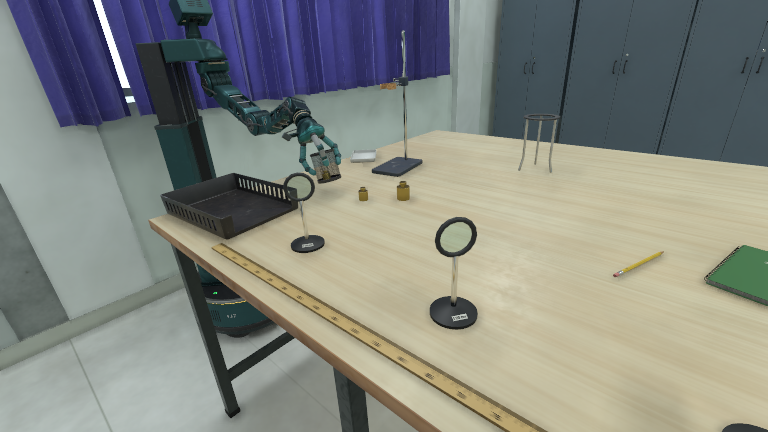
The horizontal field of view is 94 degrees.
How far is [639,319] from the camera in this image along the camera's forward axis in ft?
1.987

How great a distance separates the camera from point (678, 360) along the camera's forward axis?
0.525 m

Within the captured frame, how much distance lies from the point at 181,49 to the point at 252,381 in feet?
4.630

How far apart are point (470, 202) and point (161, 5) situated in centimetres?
186.1

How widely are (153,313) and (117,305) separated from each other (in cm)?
19.0

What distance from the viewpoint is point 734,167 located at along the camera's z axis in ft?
4.196

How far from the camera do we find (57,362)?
1.746m

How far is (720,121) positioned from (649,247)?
3.597m

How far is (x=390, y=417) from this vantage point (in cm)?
139.9

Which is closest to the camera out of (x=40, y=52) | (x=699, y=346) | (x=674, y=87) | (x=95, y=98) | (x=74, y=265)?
(x=699, y=346)

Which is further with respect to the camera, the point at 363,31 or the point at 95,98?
the point at 363,31

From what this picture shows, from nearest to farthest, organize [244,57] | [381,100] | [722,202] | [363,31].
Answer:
1. [722,202]
2. [244,57]
3. [363,31]
4. [381,100]

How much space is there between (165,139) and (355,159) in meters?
0.816

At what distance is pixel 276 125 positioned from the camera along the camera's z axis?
133.5 centimetres

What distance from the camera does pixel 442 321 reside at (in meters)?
0.613

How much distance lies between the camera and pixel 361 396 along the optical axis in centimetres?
67.7

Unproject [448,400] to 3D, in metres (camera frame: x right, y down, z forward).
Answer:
(0.086, 0.247, 0.483)

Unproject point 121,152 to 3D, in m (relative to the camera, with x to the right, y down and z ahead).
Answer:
(-1.366, -0.331, 1.878)

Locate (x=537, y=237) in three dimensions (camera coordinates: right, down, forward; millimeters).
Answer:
(375, 52, 881)

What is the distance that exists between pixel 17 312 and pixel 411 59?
10.228ft

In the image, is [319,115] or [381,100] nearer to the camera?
[319,115]

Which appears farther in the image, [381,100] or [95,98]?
[381,100]

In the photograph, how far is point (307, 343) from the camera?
0.619m
